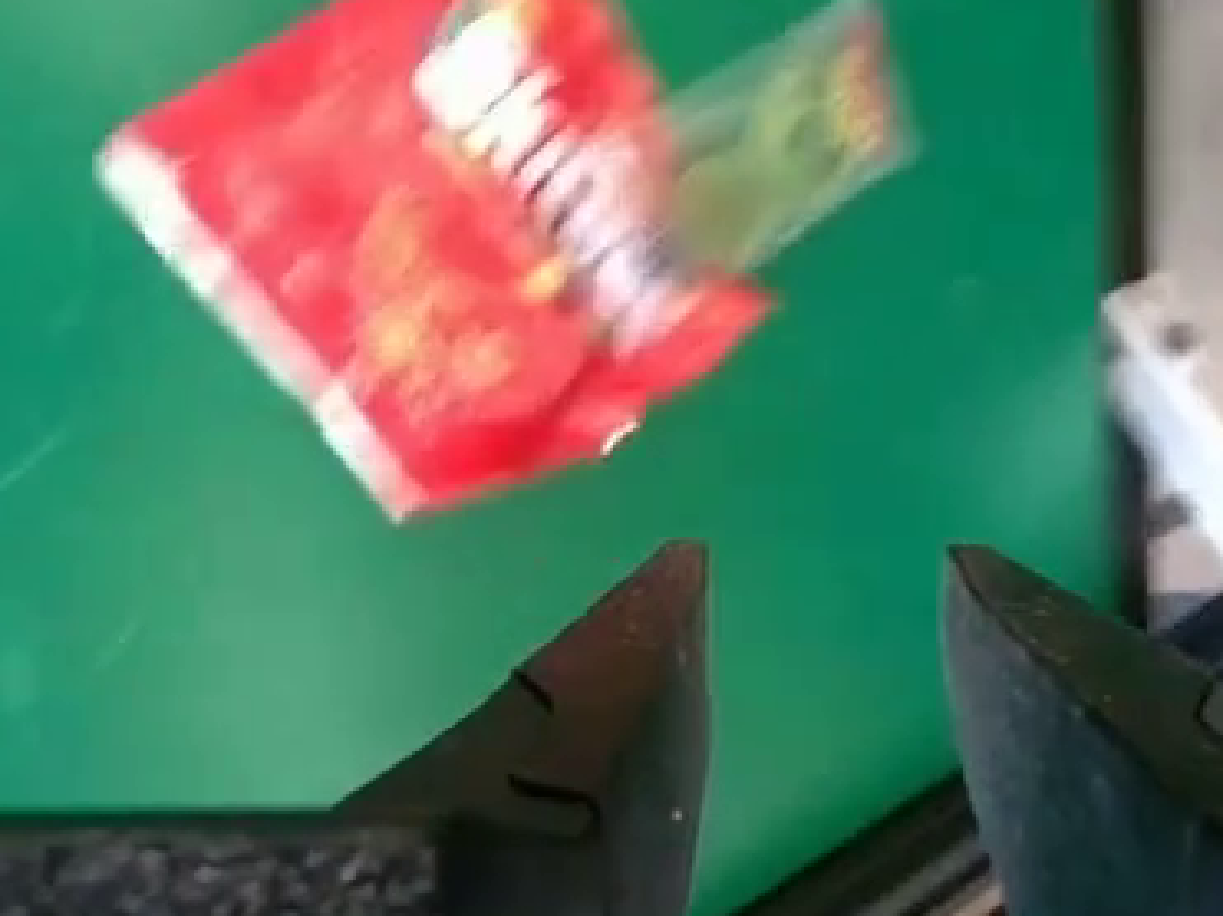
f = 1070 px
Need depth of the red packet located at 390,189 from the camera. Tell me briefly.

Maybe 15.5 centimeters.

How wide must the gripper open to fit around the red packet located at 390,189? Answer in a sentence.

That'd be about 7.3 centimeters.

